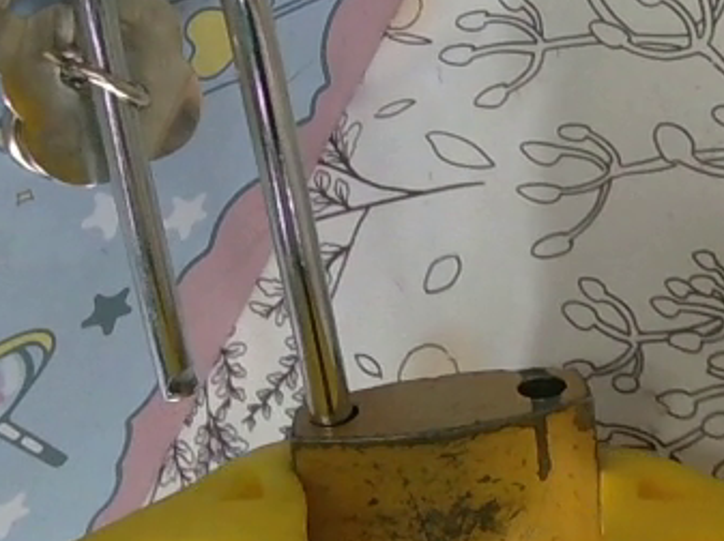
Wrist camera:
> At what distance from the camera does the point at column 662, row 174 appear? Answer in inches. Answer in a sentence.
The point at column 662, row 174 is at a depth of 3.9 inches.
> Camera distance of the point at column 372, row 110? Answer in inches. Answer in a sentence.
The distance from the camera to the point at column 372, row 110 is 4.9 inches.
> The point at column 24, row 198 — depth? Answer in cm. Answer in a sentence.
In camera coordinates, the point at column 24, row 198 has a depth of 9.6 centimeters.
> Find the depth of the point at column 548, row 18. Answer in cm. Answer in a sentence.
In this image, the depth of the point at column 548, row 18 is roughly 11.1 centimeters.
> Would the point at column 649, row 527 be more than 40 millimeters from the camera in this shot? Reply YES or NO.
YES
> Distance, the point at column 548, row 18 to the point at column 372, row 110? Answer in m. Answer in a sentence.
The estimated distance from the point at column 372, row 110 to the point at column 548, row 18 is 0.030 meters.
